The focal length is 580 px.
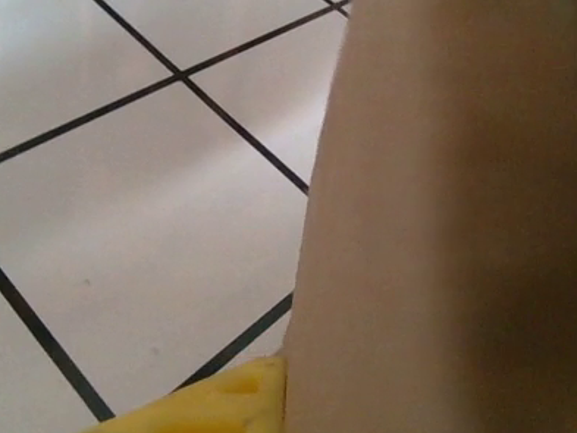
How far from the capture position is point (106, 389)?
158mm

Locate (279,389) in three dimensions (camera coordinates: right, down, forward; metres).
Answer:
(-0.001, 0.023, 0.079)

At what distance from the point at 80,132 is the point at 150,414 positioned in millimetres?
154

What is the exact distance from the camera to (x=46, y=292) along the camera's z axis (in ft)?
0.557

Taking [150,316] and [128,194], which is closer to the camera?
[150,316]

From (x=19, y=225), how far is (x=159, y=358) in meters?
0.062

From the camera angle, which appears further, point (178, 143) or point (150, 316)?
point (178, 143)

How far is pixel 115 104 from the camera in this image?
0.218 metres

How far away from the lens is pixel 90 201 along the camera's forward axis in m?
0.191

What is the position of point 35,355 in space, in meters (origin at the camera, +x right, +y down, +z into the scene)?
(-0.068, 0.038, 0.159)

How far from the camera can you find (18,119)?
20.3 centimetres

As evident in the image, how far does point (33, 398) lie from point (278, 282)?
7.7 centimetres

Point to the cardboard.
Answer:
(524, 200)

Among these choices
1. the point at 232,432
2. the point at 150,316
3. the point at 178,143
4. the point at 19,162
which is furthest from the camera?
the point at 178,143

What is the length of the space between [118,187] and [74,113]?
3.8 cm

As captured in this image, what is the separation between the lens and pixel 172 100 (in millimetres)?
225

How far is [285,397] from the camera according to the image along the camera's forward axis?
7.7 centimetres

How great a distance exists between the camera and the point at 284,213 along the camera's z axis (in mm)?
205
